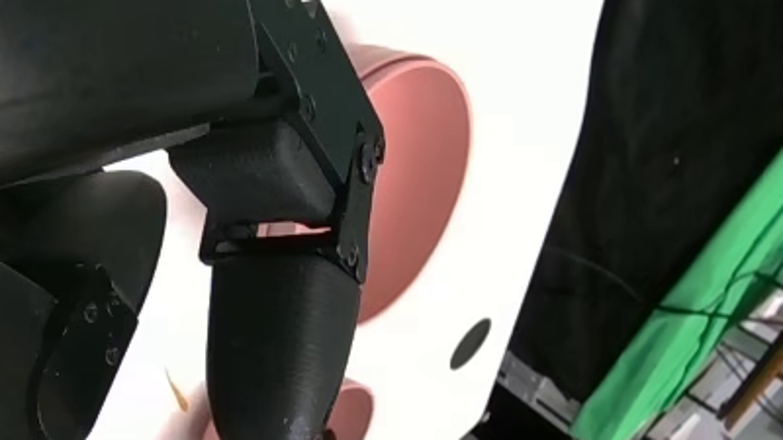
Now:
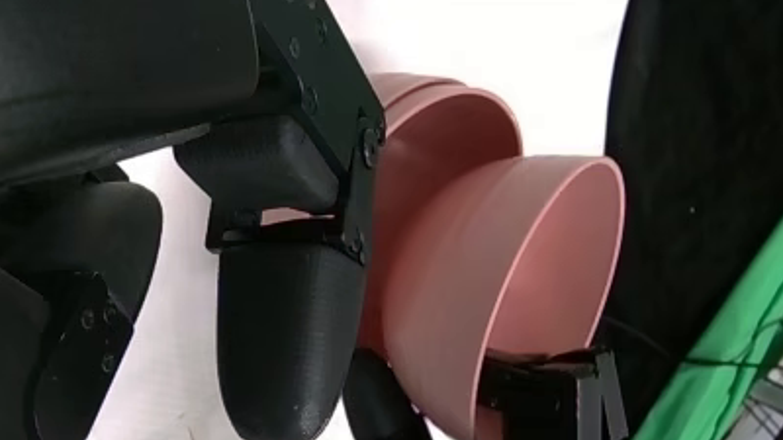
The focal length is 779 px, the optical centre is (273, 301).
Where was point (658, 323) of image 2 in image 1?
[636, 270]
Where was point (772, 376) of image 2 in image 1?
[745, 325]
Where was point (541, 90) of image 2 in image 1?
[524, 46]
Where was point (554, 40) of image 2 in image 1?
out of view
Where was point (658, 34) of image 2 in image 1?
out of view
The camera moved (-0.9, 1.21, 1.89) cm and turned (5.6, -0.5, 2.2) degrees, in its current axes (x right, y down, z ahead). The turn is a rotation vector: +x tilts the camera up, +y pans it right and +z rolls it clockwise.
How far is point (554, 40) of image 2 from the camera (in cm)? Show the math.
Match in image 1: out of view, so can't triangulate
Depth ≈ 45.6 cm
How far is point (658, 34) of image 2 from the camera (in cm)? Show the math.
Match in image 1: out of view, so can't triangulate
Depth ≈ 81.1 cm
